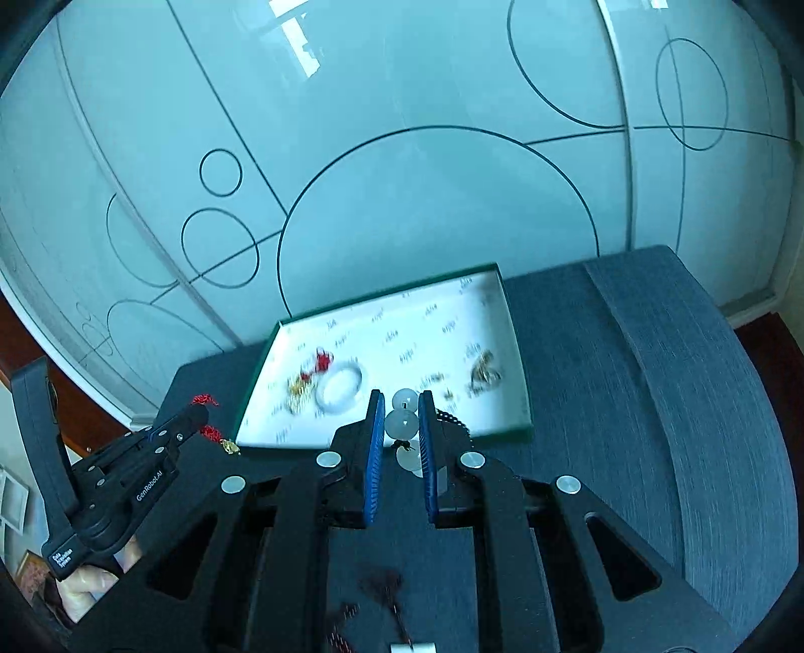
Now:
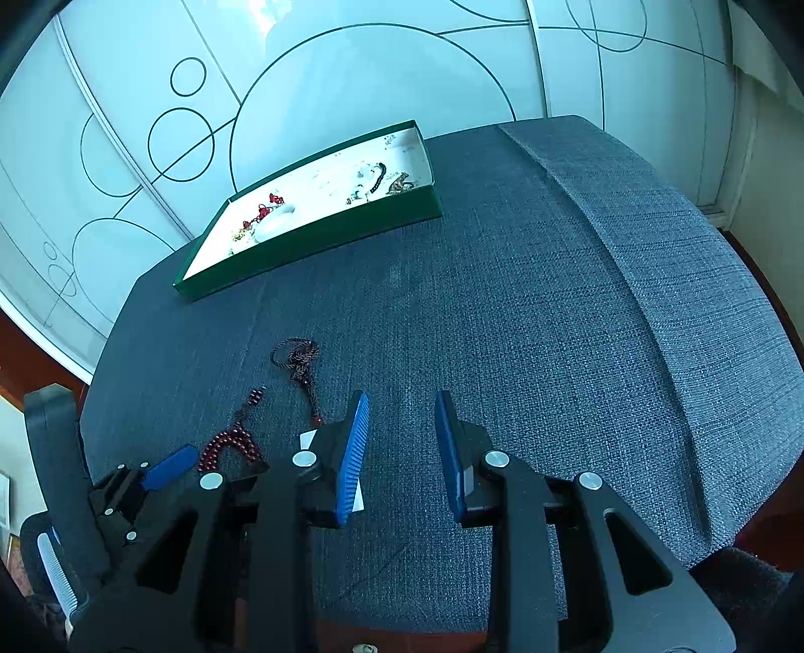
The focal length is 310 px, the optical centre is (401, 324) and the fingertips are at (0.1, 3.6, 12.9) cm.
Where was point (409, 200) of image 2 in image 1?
[502, 431]
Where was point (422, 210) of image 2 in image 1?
[513, 436]
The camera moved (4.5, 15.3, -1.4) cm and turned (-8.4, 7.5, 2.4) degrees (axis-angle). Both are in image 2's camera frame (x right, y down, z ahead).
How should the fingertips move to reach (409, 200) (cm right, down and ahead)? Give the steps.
In image 1: (502, 431)
Lens distortion: too large to triangulate
Estimated depth ~ 25.1 cm
Right of the camera ~ 0.7 cm
Down from the camera ~ -10.6 cm
From the fingertips = (right, down, depth) - fingertips = (0.7, -10.6, 25.1) - (0.1, 3.6, 12.9) = (0.6, -14.2, 12.2) cm
Between the fingers? no
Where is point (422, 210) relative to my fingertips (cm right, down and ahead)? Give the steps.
In image 1: (513, 436)
Lens distortion: too large to triangulate
Estimated depth ~ 26.0 cm
Right of the camera ~ 1.8 cm
Down from the camera ~ -10.1 cm
From the fingertips = (right, down, depth) - fingertips = (1.8, -10.1, 26.0) - (0.1, 3.6, 12.9) = (1.7, -13.7, 13.1) cm
Between the fingers? no
